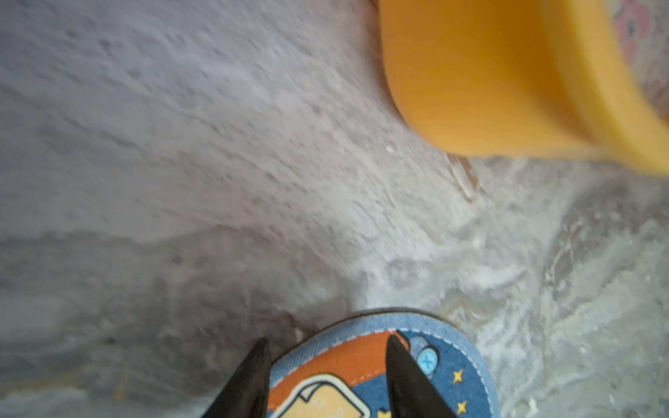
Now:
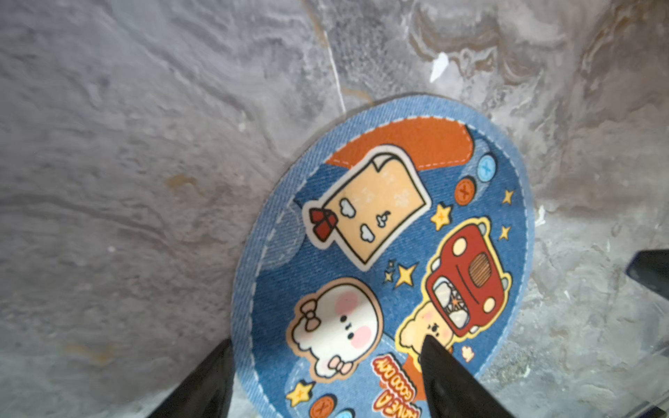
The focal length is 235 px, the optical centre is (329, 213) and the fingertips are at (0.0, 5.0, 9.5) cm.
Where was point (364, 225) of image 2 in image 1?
out of view
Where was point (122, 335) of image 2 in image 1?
out of view
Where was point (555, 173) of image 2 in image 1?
[539, 367]
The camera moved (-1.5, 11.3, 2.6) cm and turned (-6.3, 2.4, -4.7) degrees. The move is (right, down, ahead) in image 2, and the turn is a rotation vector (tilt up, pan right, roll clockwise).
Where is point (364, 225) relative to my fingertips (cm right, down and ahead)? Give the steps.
Match in image 1: out of view, so can't triangulate
Depth by eye: about 10.3 cm
Right of the camera = (x - centre x) * depth / focal length = (364 - 329) * 10.3 / 235 = 1.5 cm
Down from the camera = (y - centre y) * depth / focal length = (225 - 213) * 10.3 / 235 = 0.5 cm
Offset = (right, down, depth) - fingertips = (1.5, 0.5, 10.3) - (0.0, 5.0, 9.5) = (1.5, -4.5, 0.8) cm
Between the fingers? no
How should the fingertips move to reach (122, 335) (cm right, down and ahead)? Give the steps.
Match in image 1: out of view, so can't triangulate
Depth by eye: about 8.1 cm
Right of the camera: about -7.1 cm
Down from the camera: about 3.9 cm
Offset = (right, down, depth) - fingertips = (-7.1, 3.9, 8.1) - (0.0, 5.0, 9.5) = (-7.1, -1.1, -1.4) cm
Between the fingers? no
